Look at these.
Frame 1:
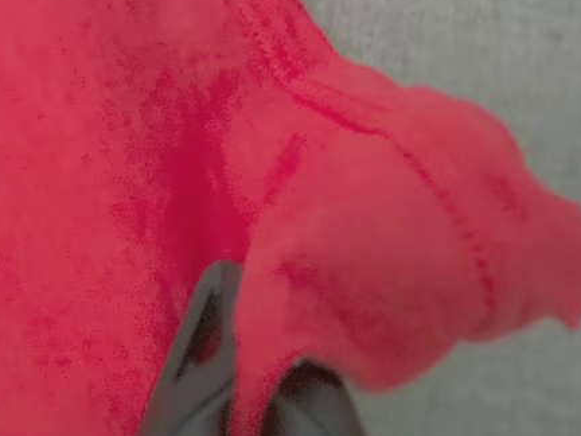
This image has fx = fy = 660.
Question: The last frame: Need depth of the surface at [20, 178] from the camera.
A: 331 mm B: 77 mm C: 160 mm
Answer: C

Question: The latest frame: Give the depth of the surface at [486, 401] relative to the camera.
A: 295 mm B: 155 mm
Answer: B

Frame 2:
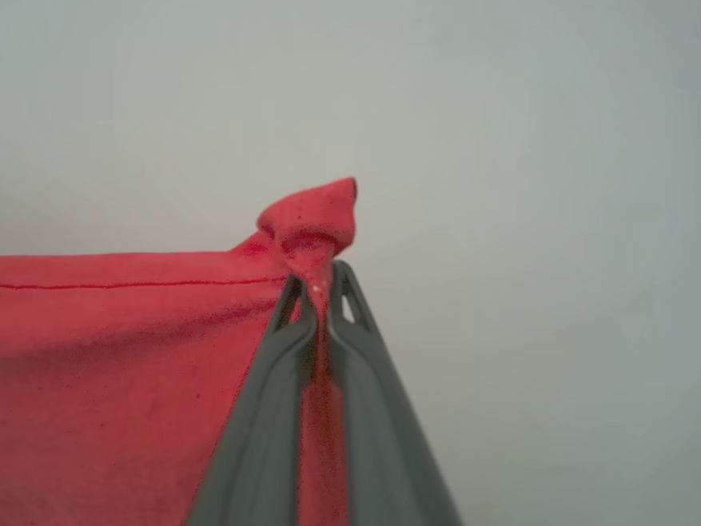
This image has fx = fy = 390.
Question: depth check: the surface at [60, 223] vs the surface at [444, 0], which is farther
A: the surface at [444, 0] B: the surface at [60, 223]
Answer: B

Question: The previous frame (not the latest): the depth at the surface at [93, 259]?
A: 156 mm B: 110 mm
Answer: A

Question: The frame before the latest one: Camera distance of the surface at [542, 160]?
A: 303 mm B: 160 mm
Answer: B

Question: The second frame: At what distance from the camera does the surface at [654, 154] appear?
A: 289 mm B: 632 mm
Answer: A

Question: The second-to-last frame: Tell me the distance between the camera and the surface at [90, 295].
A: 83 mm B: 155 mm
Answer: B

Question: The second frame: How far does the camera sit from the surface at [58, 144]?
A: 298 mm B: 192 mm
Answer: A

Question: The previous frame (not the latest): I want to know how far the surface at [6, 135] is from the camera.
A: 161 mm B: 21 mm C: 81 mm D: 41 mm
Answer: A

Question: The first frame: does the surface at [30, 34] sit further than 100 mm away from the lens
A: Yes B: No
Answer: A

